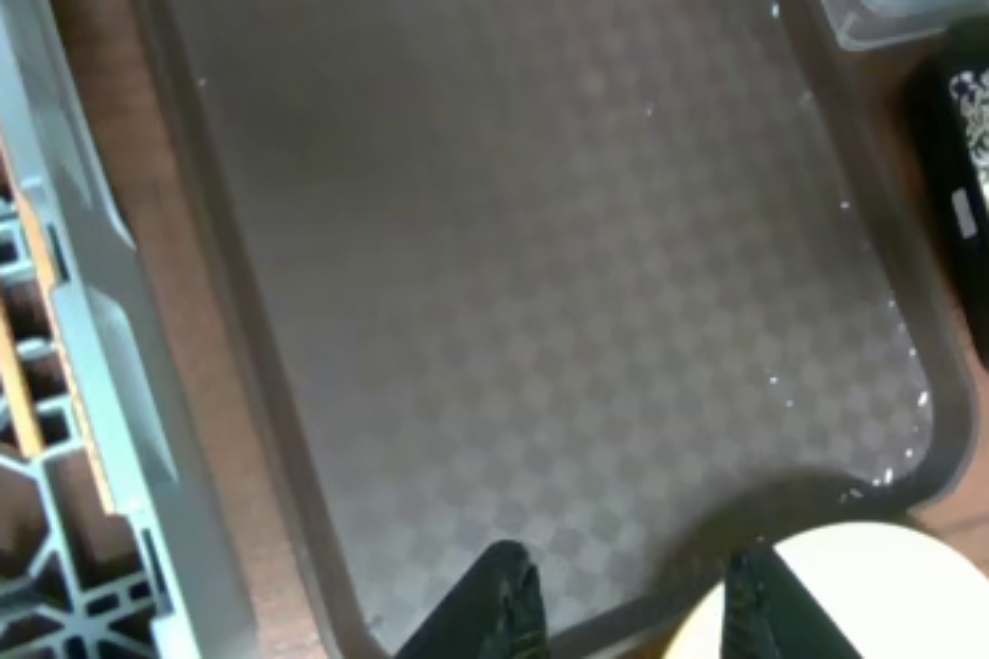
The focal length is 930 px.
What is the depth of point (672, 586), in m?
0.379
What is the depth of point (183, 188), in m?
0.358
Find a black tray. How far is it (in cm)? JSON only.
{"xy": [584, 313], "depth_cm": 39.5}
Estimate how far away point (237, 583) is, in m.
0.326
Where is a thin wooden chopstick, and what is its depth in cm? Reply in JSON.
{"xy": [26, 427], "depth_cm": 30.6}
